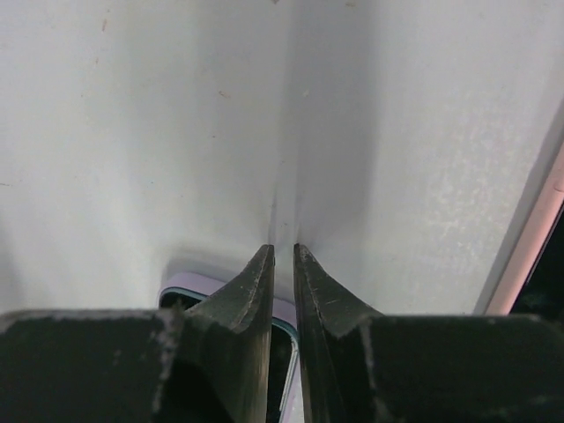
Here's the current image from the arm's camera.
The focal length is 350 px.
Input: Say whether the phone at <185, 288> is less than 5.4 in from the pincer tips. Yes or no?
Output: yes
